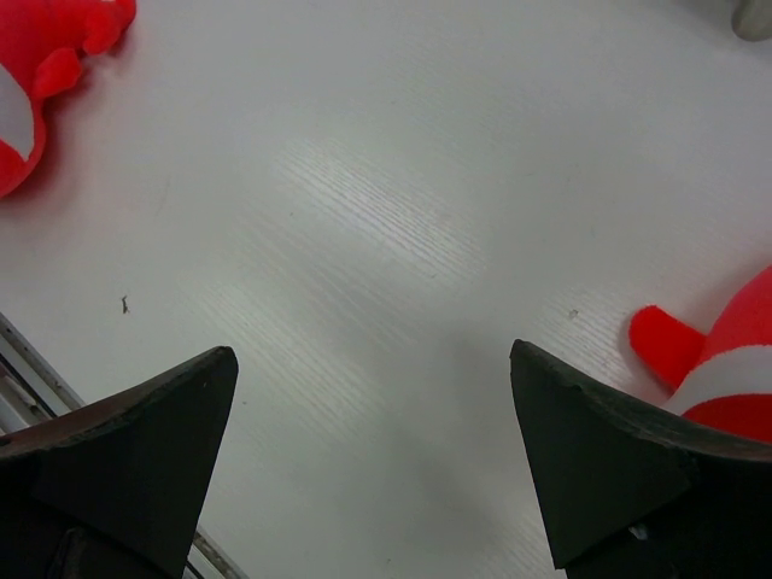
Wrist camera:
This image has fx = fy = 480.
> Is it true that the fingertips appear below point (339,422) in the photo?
No.
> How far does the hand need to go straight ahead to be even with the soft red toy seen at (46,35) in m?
The along-axis distance from the fingertips to the soft red toy seen at (46,35) works out to 0.266 metres.
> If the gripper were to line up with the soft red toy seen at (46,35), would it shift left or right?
Aligning the TCP with the soft red toy seen at (46,35) requires a shift to the left.
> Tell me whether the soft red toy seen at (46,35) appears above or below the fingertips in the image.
In the image, the soft red toy seen at (46,35) is above the fingertips.
